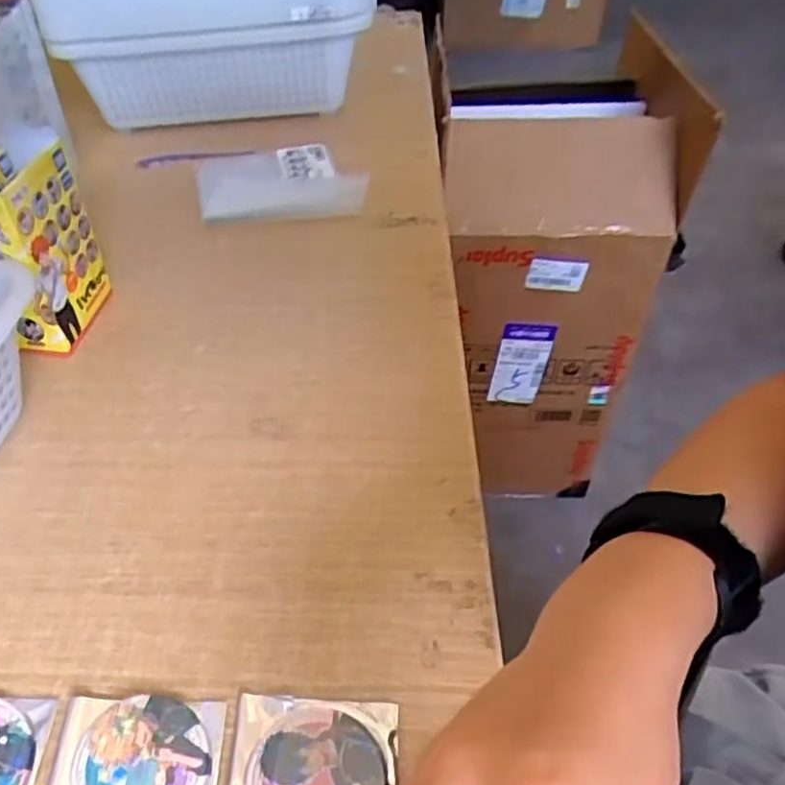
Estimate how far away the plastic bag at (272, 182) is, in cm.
69.3
